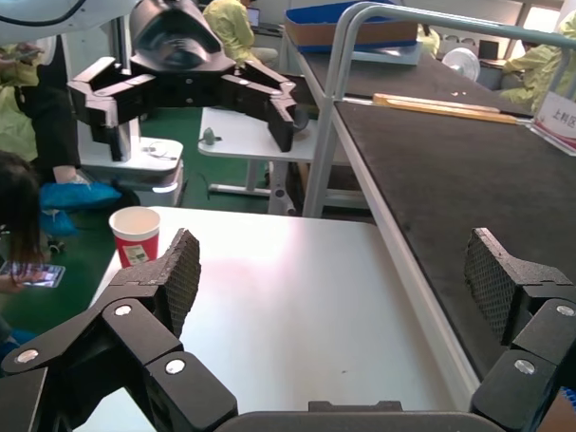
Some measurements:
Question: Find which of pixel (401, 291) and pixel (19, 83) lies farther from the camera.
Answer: pixel (19, 83)

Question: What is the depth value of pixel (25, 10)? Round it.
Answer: roughly 0.5 meters

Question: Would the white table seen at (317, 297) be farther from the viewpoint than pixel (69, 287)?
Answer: nope

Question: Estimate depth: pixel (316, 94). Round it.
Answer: roughly 1.4 meters

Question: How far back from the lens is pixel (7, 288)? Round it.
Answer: roughly 1.4 meters

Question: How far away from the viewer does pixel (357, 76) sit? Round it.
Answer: roughly 1.6 meters

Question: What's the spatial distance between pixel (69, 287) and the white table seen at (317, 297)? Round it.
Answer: roughly 1.8 meters

